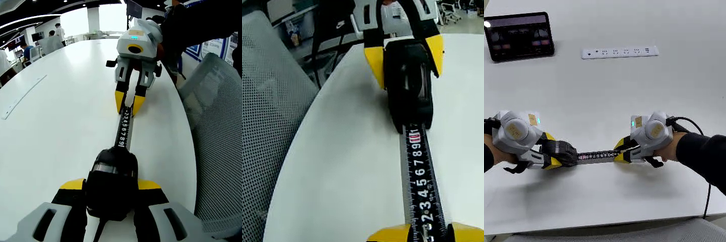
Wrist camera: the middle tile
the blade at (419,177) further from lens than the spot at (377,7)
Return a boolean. False
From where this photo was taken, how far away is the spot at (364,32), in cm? About 18.7 cm
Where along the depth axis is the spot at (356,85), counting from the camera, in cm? About 30.6 cm
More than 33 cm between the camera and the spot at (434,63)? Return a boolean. False
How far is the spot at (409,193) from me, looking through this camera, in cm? About 12.3 cm
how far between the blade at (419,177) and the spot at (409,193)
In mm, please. About 16 mm
